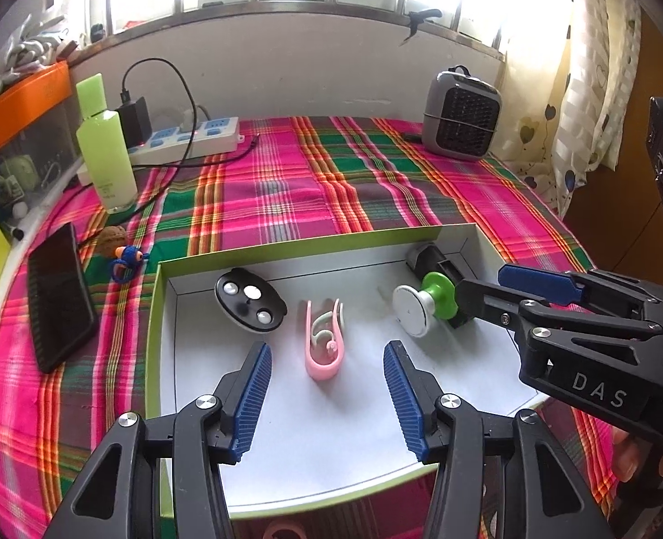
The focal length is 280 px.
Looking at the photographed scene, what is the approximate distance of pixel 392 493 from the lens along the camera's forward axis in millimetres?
111

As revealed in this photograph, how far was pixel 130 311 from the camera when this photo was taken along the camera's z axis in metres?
0.163

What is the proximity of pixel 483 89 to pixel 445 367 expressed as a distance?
0.367 metres

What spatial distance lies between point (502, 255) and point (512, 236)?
0.160 ft

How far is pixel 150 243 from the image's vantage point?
0.678 ft

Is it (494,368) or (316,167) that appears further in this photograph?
(316,167)

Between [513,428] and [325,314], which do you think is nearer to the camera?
[513,428]

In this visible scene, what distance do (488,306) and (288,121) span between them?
40.9 centimetres

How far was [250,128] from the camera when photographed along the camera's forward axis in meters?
0.376

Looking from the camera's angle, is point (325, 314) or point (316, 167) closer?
point (325, 314)

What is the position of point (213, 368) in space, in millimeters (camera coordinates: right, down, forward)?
(-71, 59, 147)

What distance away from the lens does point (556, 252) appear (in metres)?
0.260

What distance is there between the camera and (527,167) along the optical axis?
1.828 feet

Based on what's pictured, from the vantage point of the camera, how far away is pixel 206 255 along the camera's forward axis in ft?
0.521

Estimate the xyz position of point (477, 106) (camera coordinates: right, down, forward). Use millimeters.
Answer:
(206, -231, 302)

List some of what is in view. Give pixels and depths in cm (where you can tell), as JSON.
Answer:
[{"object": "dark phone", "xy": [60, 296]}, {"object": "black stapler-like block", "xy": [435, 260], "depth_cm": 19.1}, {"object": "green-and-white knob", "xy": [426, 305], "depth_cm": 15.2}, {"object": "blue trinket", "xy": [125, 257], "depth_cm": 17.4}, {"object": "pink clip", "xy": [325, 349], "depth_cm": 15.0}, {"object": "green bottle", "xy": [105, 147], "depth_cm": 18.2}]

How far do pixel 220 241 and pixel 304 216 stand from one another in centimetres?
7.7

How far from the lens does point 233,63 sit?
14.71 inches
